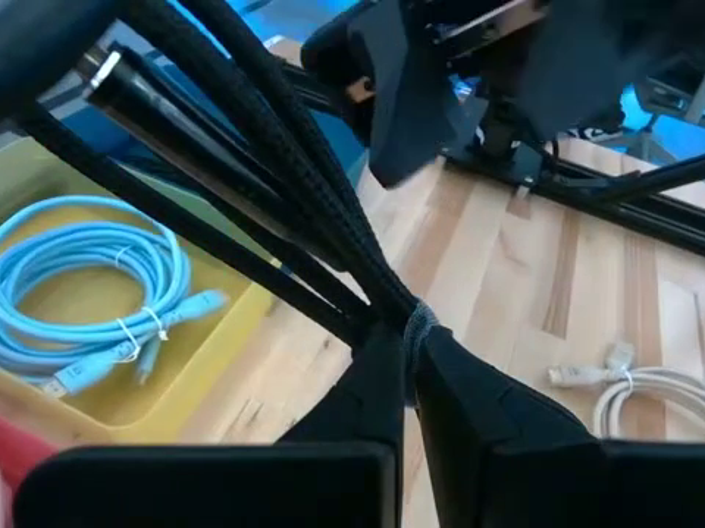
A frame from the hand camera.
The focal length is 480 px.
nearer item, the point at <40, 420> vs the point at <94, 226> ... point at <40, 420>
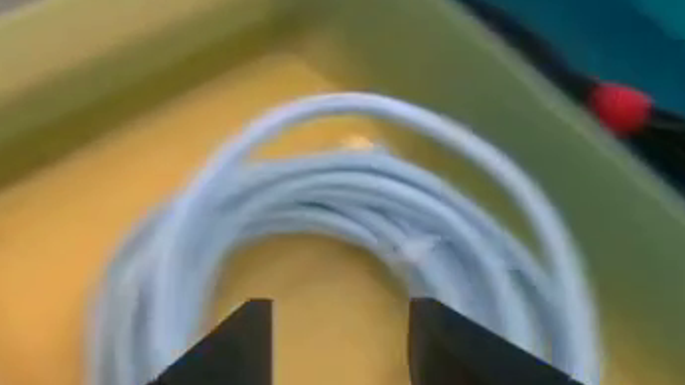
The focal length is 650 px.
nearer item, the point at <261, 16> vs the point at <298, 348> ... point at <298, 348>
